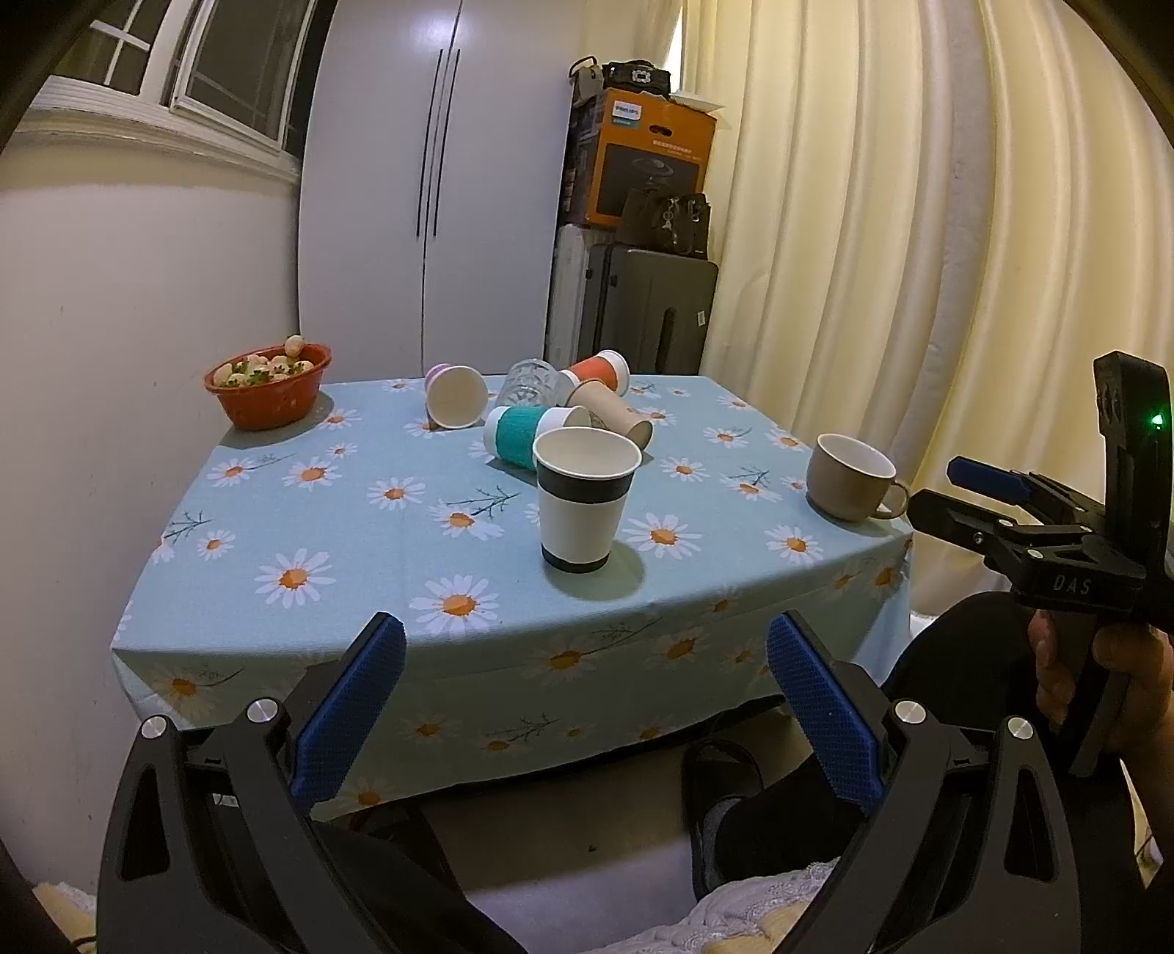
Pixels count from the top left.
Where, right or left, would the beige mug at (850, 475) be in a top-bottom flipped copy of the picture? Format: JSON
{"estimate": "right"}

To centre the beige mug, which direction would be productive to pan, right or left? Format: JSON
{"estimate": "right"}

